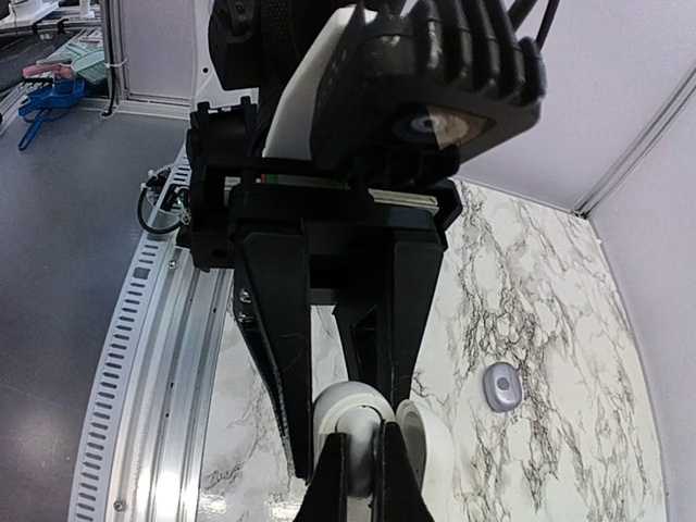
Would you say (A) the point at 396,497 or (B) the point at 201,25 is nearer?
(A) the point at 396,497

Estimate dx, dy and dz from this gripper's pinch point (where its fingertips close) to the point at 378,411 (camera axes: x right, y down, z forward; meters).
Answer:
(0.010, -0.008, 0.006)

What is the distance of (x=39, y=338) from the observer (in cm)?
31.9

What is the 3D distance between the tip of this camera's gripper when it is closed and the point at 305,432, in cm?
1.4

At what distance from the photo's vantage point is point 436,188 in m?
0.138

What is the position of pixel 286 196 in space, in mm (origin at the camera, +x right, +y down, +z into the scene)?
(-16, -19, 113)

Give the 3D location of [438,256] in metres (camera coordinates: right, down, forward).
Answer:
(0.033, -0.001, 0.123)

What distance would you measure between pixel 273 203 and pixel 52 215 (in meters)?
0.473

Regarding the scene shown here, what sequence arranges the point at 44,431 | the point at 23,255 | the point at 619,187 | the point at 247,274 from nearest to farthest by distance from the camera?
the point at 247,274, the point at 44,431, the point at 23,255, the point at 619,187

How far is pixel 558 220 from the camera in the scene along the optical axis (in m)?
0.678

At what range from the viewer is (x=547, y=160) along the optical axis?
2.267 feet

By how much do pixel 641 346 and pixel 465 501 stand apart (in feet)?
1.686

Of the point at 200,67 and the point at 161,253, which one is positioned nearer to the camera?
the point at 200,67

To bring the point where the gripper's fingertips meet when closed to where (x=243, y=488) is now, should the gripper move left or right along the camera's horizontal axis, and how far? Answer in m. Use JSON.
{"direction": "left", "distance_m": 0.091}

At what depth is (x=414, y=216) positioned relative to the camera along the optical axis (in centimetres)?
12.5

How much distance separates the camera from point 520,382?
44.0 centimetres

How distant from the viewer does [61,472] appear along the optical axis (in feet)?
0.830

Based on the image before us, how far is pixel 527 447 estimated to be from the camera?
0.387 m

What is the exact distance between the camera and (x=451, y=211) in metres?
0.143

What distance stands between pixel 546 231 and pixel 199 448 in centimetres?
66.8

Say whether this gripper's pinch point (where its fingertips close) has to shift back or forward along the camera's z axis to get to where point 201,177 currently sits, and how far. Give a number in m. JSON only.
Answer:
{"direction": "forward", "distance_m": 0.023}

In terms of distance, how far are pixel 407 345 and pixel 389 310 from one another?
0.49 inches

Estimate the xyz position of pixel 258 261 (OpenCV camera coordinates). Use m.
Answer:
(-0.023, 0.001, 0.104)

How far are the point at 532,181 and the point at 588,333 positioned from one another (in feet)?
1.200

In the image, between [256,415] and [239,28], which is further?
[256,415]

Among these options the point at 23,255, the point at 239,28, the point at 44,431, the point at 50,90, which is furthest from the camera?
the point at 50,90

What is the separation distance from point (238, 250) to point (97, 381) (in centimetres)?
33.0
